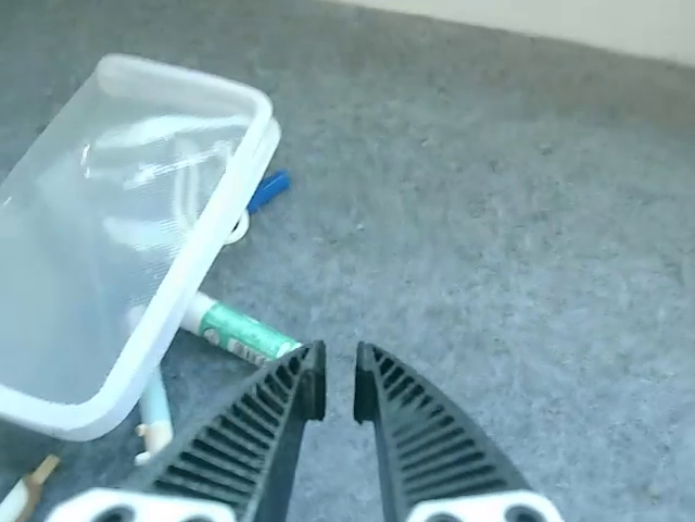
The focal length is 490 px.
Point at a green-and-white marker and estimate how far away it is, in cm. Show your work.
Pixel: (228, 328)
Opposite edges: (232, 351), (249, 316)
Size in the image = √((249 − 232)² + (351 − 316)²) = 39 px
Real size ≈ 1.9 cm
Distance from the camera = focal length × real size / size in the image = 490 × 1.9 / 39 = 23.9 cm
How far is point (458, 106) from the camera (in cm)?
37.1
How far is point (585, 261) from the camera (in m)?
0.307
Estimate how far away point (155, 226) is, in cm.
28.6
